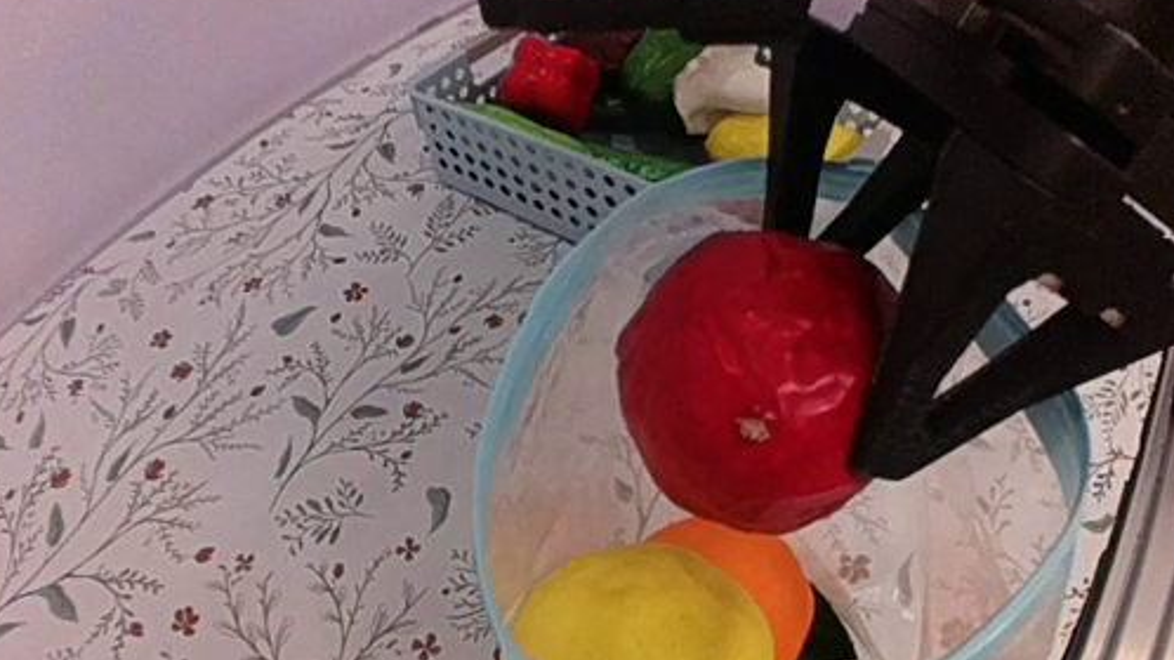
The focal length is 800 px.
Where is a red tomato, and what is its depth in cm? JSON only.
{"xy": [748, 354], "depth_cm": 16.2}
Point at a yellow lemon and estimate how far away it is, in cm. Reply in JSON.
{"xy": [649, 632], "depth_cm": 19.8}
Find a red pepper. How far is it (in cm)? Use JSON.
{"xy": [548, 83], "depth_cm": 48.9}
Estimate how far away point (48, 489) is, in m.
0.411
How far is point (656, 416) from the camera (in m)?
0.177
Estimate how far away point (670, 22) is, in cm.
11.0
